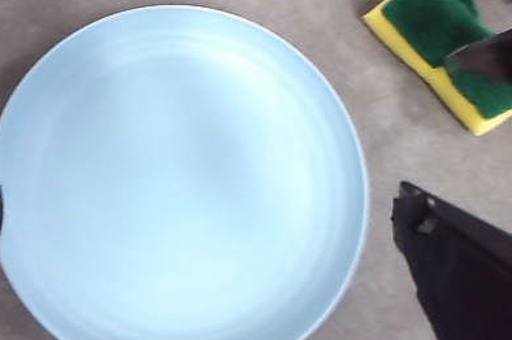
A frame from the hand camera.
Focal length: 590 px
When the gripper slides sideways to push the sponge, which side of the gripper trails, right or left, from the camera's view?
left

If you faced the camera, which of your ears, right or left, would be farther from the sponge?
right

